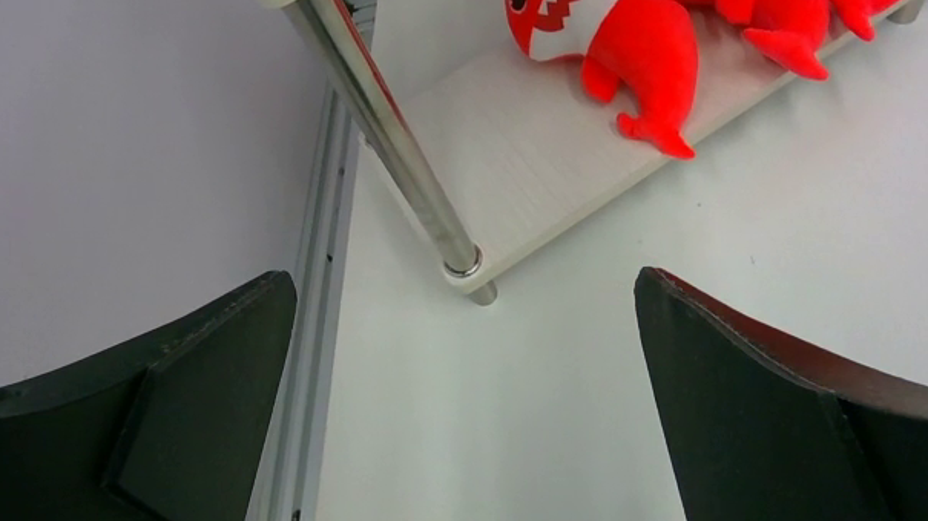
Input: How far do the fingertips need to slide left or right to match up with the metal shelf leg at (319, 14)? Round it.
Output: Left 6 cm.
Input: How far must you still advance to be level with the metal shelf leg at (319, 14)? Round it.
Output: 14 cm.
